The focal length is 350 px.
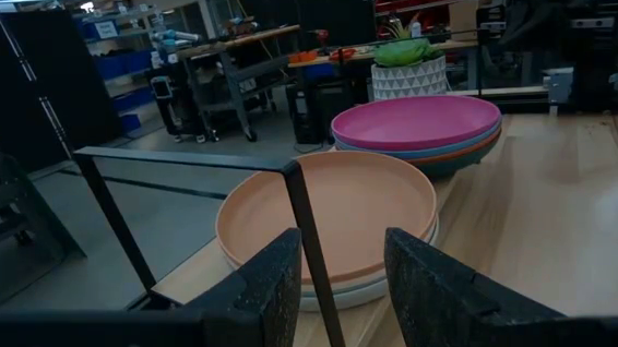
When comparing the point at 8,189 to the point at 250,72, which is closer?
the point at 8,189

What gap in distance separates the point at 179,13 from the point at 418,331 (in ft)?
17.968

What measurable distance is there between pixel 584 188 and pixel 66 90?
5346 millimetres

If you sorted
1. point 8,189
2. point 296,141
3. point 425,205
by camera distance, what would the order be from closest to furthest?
point 425,205, point 8,189, point 296,141

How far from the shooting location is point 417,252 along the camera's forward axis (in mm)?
85

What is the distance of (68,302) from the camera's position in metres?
1.927

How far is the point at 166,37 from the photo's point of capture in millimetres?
4350

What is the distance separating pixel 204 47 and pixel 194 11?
4.291 ft

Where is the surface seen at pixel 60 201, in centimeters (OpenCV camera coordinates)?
(-246.8, 27.8, 352.7)

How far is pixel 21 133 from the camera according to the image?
13.304 feet

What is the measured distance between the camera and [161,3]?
471.5 cm

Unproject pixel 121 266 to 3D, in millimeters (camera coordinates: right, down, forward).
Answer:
(-1149, 574, 2163)

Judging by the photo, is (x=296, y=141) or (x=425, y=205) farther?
(x=296, y=141)

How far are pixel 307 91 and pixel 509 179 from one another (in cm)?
293.8

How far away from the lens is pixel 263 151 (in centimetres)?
360.3

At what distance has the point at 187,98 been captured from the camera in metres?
4.291

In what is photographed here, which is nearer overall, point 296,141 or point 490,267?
point 490,267

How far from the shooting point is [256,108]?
5133 millimetres

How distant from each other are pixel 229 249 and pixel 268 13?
4.946m

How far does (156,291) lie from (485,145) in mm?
368

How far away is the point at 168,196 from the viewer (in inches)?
120.24

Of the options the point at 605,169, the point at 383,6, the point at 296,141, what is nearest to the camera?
the point at 605,169

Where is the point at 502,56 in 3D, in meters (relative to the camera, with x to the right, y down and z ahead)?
(0.259, -0.156, 0.467)
